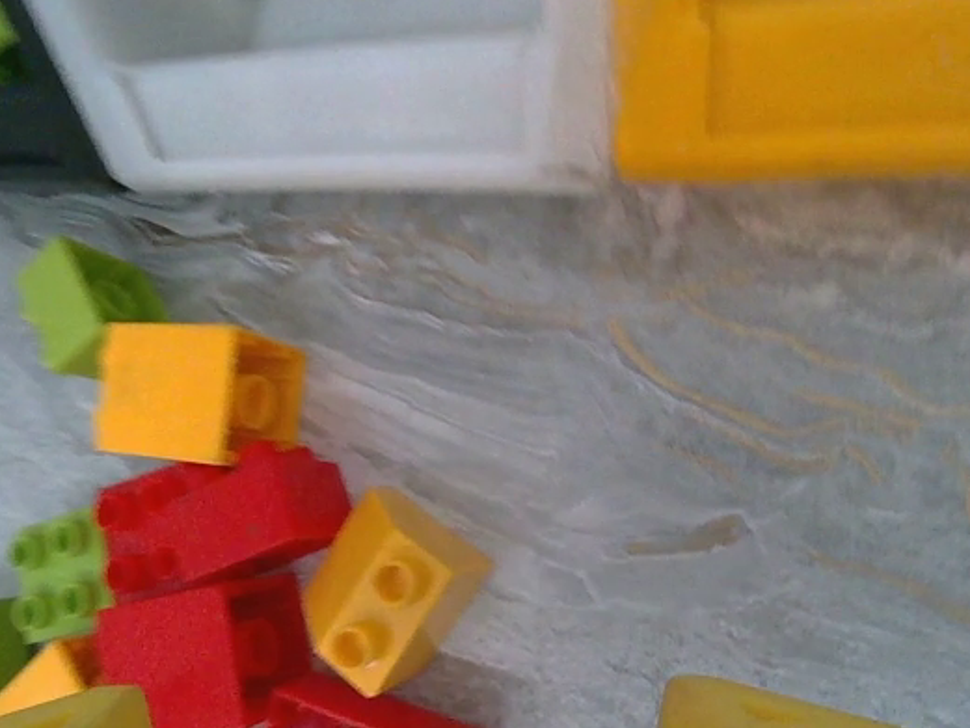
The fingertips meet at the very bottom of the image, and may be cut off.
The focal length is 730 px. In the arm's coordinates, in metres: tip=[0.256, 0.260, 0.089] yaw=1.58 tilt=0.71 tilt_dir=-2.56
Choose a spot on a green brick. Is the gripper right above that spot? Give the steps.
Green brick: at (79, 291)
Spot straight below the gripper: (546, 643)
Gap right in the image ≈ -0.106 m
Gap up in the image ≈ 0.087 m
Image right, in the arm's axes = (cos(yaw), sin(yaw)) = (cos(1.58), sin(1.58)) = (-0.009, 1.000)
Image up, in the arm's axes = (-sin(yaw), cos(yaw)) = (-1.000, -0.009)
Move = gap right × image right + gap up × image up = -0.106 × (-0.009, 1.000) + 0.087 × (-1.000, -0.009) = (-0.086, -0.107) m
Target = tip + move = (0.256, 0.260) + (-0.086, -0.107) = (0.170, 0.153) m
Length of the move = √((-0.086)² + (-0.107)²) = 0.137 m
Lined up (within 0.02 m)? 0.137 ≥ 0.02, so no
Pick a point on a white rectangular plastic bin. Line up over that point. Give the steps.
White rectangular plastic bin: at (205, 92)
Spot straight below the gripper: (546, 643)
Gap right in the image ≈ -0.058 m
Gap up in the image ≈ 0.120 m
Image right, in the arm's axes = (cos(yaw), sin(yaw)) = (cos(1.58), sin(1.58)) = (-0.009, 1.000)
Image up, in the arm's axes = (-sin(yaw), cos(yaw)) = (-1.000, -0.009)
Move = gap right × image right + gap up × image up = -0.058 × (-0.009, 1.000) + 0.120 × (-1.000, -0.009) = (-0.119, -0.059) m
Target = tip + move = (0.256, 0.260) + (-0.119, -0.059) = (0.137, 0.201) m
Length of the move = √((-0.119)² + (-0.059)²) = 0.133 m
Lined up before the move (within 0.02 m)? 0.133 ≥ 0.02, so no
